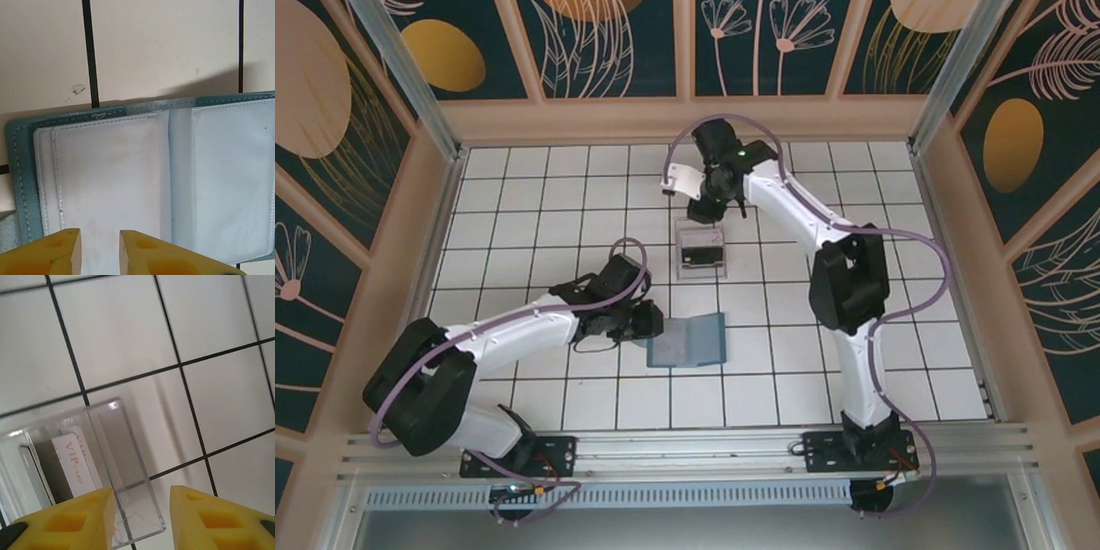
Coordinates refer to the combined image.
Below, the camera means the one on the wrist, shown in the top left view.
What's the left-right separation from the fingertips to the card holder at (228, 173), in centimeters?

Looks like 7.2 centimeters right.

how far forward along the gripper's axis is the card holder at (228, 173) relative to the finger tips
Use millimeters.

65 millimeters ahead.

